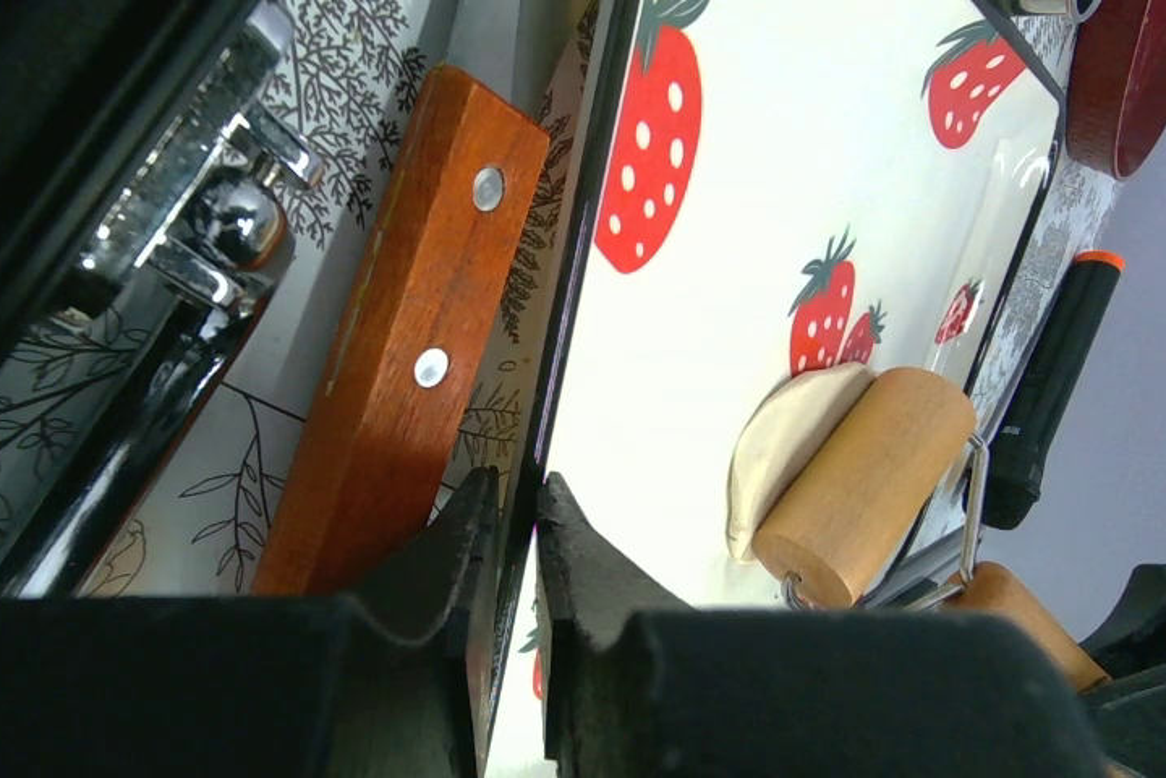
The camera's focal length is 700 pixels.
### Does a 0.03 metres opening suffice to grasp the tan wooden roller seen at (836, 525) across its width? Yes or no?
No.

### I'm trying to tell which is farther from the camera, the dough or the brown wooden handle seen at (379, 433). Reply in plain English.
Seen from the camera, of the dough and the brown wooden handle seen at (379, 433) the further one is the dough.

### Tell me the distance from the viewpoint to the tan wooden roller seen at (836, 525). Reply in plain English.
The camera is separated from the tan wooden roller seen at (836, 525) by 0.240 metres.

